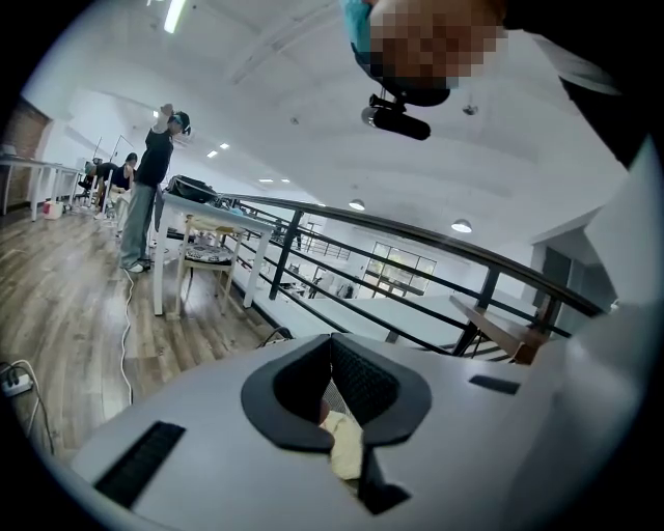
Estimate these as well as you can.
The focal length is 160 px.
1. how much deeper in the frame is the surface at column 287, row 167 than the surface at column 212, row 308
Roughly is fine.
The surface at column 287, row 167 is 112 inches farther back.
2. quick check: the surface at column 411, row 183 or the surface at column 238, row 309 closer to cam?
I'd say the surface at column 238, row 309.
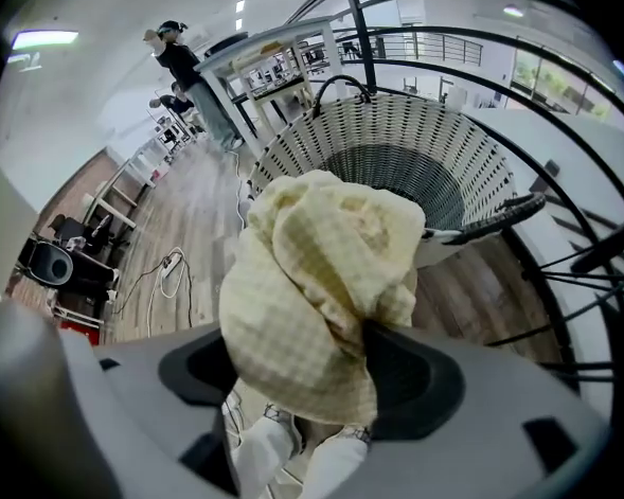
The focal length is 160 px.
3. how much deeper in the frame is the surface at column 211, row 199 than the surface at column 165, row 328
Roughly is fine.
The surface at column 211, row 199 is 17 inches farther back.
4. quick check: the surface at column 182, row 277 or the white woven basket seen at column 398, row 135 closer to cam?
I'd say the white woven basket seen at column 398, row 135.
